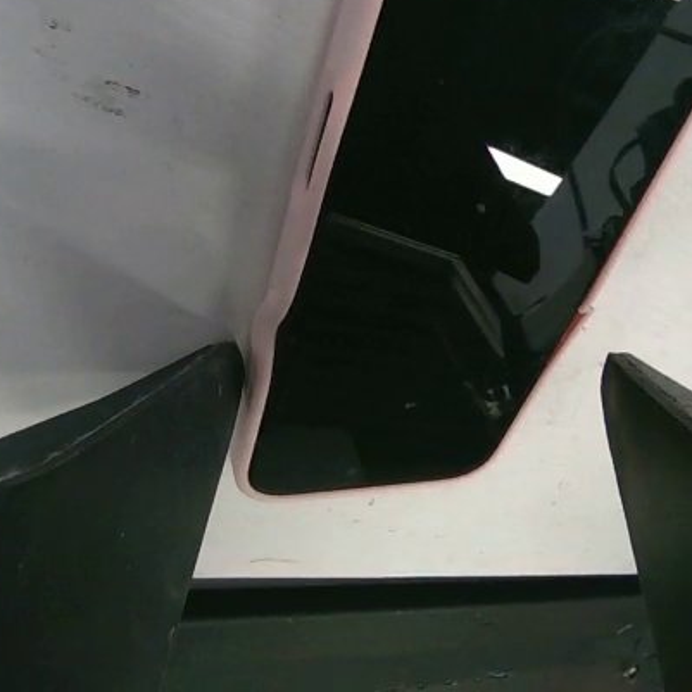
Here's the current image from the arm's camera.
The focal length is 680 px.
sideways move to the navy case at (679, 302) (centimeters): not visible
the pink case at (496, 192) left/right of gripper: right
